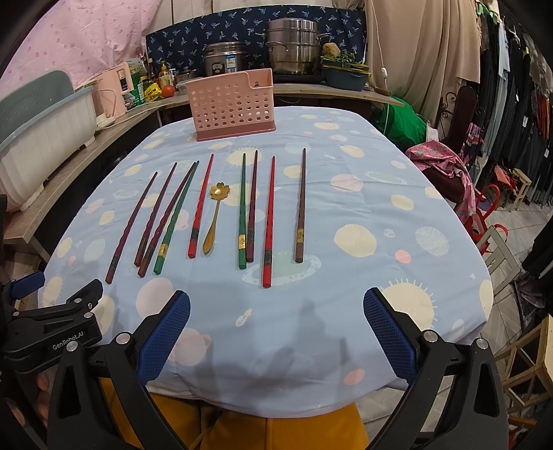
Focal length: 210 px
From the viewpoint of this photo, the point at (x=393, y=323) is 8 cm away.
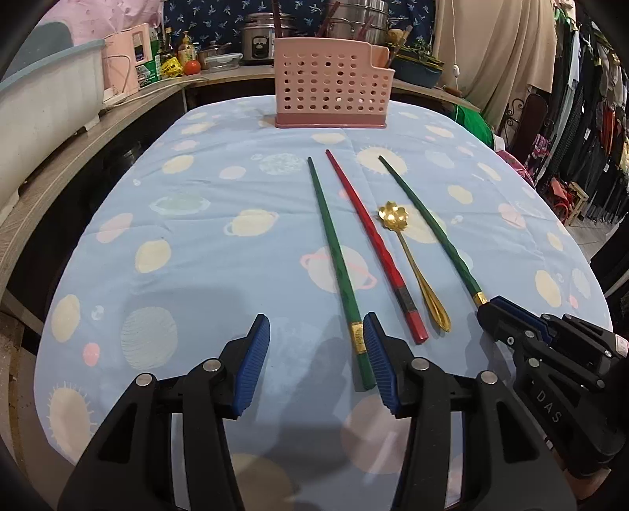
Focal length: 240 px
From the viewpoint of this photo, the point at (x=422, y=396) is 6 cm away.
